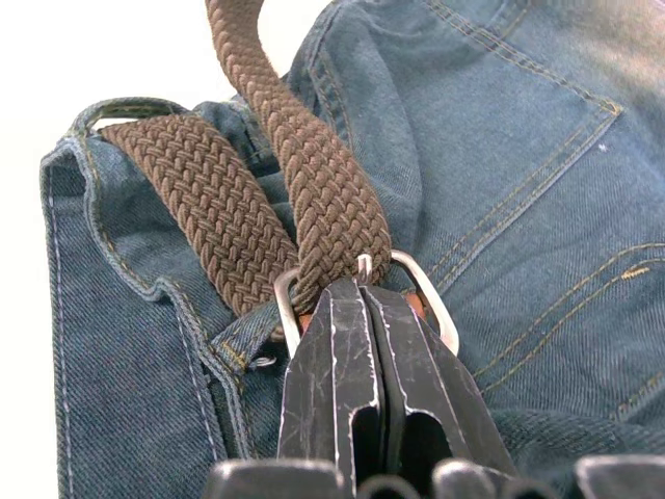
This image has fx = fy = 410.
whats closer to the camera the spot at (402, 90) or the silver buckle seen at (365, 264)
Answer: The silver buckle seen at (365, 264)
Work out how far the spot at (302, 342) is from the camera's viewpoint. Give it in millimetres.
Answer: 69mm
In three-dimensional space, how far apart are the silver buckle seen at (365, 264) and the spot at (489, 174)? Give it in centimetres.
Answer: 10.6cm
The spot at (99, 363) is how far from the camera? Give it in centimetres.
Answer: 11.0cm
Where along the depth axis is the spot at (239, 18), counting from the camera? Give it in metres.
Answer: 0.133m
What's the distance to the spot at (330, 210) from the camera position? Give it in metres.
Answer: 0.103m
